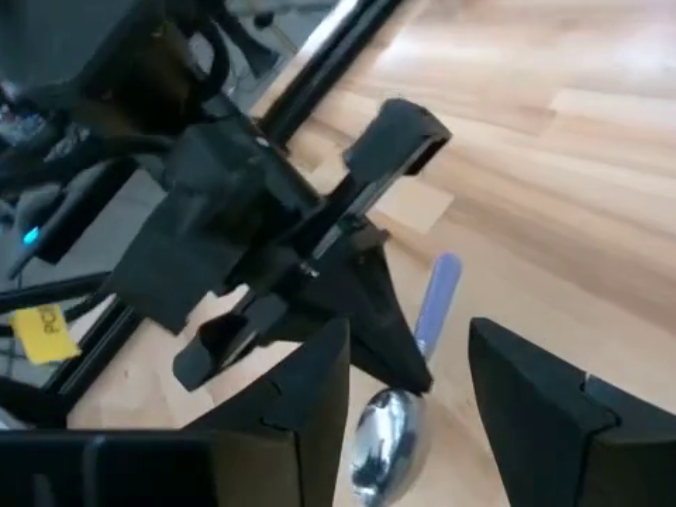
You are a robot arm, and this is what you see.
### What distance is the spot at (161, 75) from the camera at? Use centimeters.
17.9 cm.

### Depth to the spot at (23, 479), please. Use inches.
1.5 in.

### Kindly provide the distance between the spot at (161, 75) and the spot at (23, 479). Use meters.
0.171 m.

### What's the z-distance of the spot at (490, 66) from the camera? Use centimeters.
42.8 cm.

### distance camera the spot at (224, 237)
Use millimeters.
171 mm.

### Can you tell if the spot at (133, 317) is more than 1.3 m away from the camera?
No.

